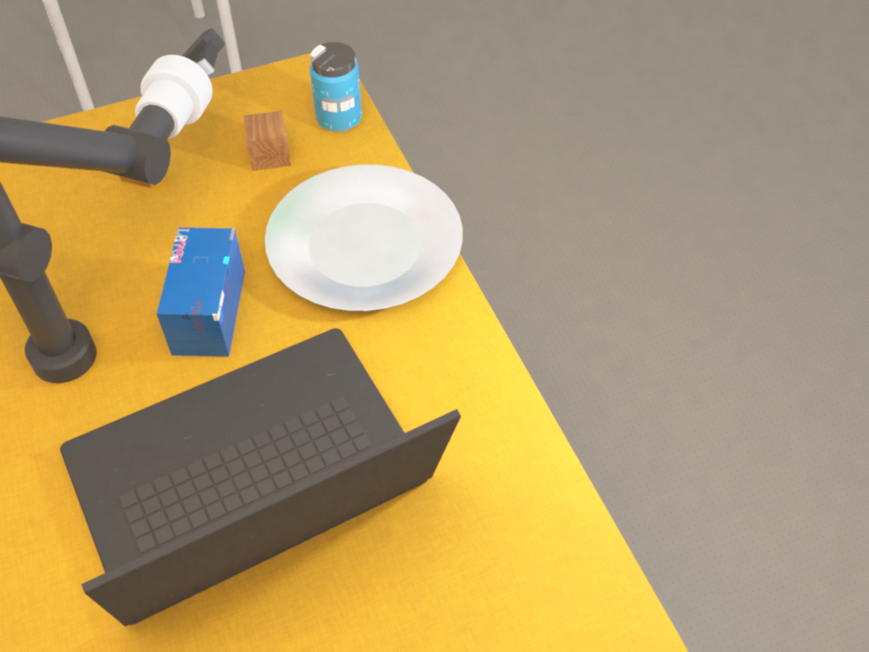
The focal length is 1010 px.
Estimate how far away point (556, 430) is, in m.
1.127
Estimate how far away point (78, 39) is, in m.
2.799
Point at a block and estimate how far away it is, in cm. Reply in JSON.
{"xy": [266, 140], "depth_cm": 134.5}
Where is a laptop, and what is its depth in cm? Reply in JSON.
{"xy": [237, 466], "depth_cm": 108.6}
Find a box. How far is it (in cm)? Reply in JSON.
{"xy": [202, 292], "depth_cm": 114.6}
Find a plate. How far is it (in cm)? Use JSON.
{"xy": [363, 237], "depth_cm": 130.0}
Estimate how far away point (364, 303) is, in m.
1.217
